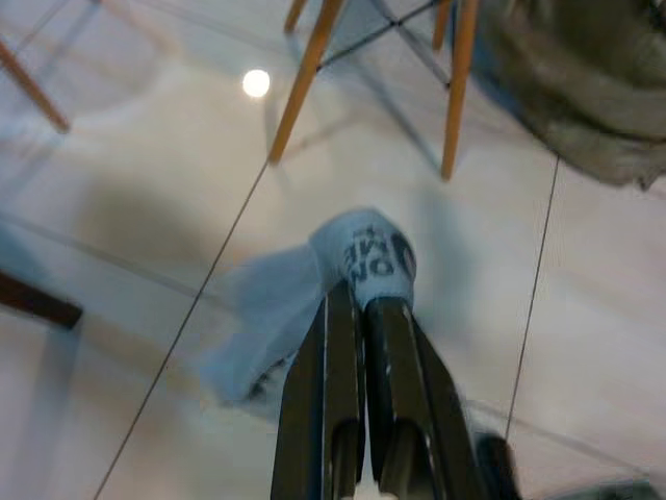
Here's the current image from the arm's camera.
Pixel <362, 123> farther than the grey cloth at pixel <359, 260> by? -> 81.4 cm.
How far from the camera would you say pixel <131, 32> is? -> 92.3 cm.
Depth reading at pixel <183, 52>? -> 92.4 cm.
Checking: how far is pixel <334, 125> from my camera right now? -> 90.6 cm.
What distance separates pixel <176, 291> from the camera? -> 76.4 cm.
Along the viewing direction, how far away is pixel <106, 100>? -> 86.5 cm.
